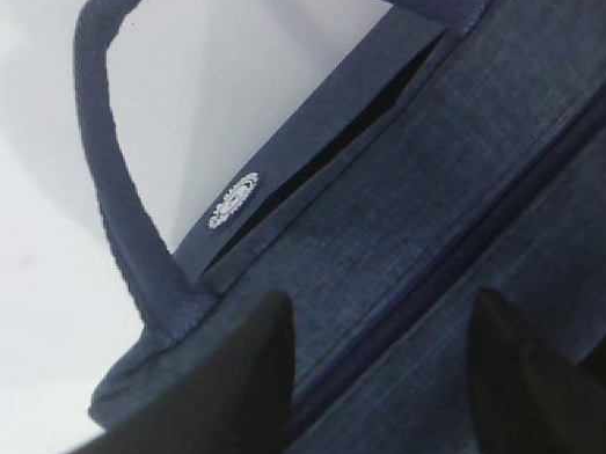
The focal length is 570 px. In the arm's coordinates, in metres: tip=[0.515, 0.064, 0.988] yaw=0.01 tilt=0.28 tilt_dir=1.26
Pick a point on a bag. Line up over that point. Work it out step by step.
Bag: at (518, 138)
Where the gripper would land: (364, 274)
Offset right in the image ≈ 0.046 m
Offset up in the image ≈ 0.043 m
Image right, in the arm's axes = (cos(yaw), sin(yaw)) = (cos(0.01), sin(0.01)) = (1.000, 0.010)
Image up, in the arm's axes = (-sin(yaw), cos(yaw)) = (-0.010, 1.000)
Move = offset right × image right + offset up × image up = 0.046 × (1.000, 0.010) + 0.043 × (-0.010, 1.000) = (0.046, 0.043) m
Goal = tip + move = (0.515, 0.064) + (0.046, 0.043) = (0.561, 0.107) m
Length of the move = √(0.046² + 0.043²) = 0.063 m
Lined up before the move (within 0.02 m)? 0.063 ≥ 0.02, so no
